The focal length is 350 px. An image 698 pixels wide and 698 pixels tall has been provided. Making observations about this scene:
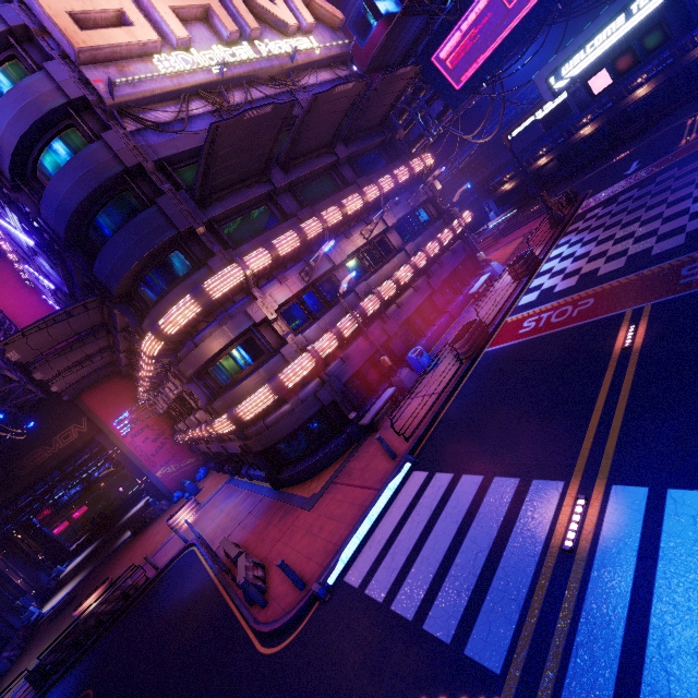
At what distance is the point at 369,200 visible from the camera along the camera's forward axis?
19.4 metres

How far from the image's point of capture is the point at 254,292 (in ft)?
49.0

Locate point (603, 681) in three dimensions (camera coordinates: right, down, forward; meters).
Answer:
(3.36, 4.38, 4.61)

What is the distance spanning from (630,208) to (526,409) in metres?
15.5

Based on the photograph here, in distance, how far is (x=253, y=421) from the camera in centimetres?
1609

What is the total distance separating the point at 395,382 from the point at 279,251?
8.11 metres

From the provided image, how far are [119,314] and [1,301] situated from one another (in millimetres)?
21022

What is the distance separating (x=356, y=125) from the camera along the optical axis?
20109 mm

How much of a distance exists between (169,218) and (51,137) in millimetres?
5387

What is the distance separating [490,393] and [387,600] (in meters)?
7.34

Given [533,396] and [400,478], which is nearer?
[533,396]

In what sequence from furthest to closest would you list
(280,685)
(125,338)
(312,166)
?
(125,338), (312,166), (280,685)

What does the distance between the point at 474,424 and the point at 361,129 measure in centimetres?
1862

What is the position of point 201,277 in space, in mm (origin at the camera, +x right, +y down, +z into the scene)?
(-6067, -2933, 14328)

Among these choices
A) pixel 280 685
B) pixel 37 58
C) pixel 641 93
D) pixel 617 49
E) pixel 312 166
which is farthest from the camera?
pixel 641 93

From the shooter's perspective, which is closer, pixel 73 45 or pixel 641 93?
pixel 73 45

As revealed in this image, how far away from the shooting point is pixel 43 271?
70.1 ft

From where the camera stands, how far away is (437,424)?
42.4 ft

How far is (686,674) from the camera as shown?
420 centimetres

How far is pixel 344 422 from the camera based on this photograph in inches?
642

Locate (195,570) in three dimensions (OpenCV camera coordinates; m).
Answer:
(-7.19, 10.41, 16.38)

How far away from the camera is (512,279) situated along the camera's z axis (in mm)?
20953

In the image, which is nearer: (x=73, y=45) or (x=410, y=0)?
(x=73, y=45)
